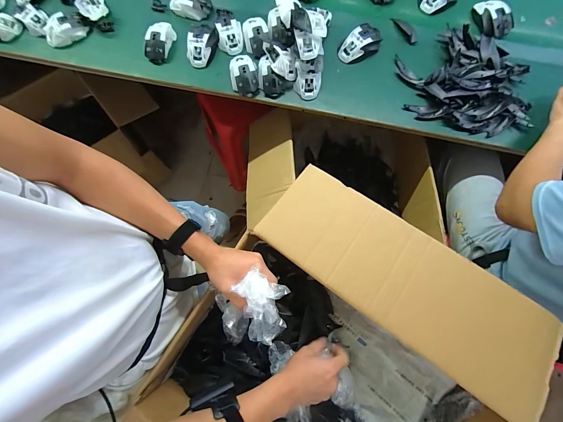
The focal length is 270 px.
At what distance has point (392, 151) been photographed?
0.896 metres

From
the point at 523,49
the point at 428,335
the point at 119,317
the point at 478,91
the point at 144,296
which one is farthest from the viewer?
the point at 523,49

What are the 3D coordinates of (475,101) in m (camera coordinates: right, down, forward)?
(0.467, -0.265, 0.651)

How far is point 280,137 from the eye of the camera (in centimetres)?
91.6

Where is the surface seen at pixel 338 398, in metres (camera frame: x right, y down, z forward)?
(0.099, 0.328, 0.471)

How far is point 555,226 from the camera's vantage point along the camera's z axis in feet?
1.456

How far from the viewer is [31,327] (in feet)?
0.754

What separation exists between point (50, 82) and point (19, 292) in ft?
4.345

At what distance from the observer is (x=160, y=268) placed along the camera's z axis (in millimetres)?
419

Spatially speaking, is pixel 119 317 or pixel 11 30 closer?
pixel 119 317

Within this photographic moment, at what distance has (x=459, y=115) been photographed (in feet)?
2.148

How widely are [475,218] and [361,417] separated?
0.557 metres

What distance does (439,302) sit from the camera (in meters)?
0.422

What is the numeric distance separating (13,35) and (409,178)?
1.214 metres

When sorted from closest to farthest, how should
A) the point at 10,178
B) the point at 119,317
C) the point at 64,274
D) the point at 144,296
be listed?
the point at 10,178
the point at 64,274
the point at 119,317
the point at 144,296

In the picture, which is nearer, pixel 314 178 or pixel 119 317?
pixel 119 317

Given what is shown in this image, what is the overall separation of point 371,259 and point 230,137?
2.601 ft

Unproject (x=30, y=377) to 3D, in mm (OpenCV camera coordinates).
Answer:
(-200, 133, 216)

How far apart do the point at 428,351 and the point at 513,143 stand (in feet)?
1.888

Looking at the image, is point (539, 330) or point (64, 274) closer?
point (64, 274)

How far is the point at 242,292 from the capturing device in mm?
403

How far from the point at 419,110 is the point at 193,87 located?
22.82 inches

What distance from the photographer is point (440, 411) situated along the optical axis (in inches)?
19.23
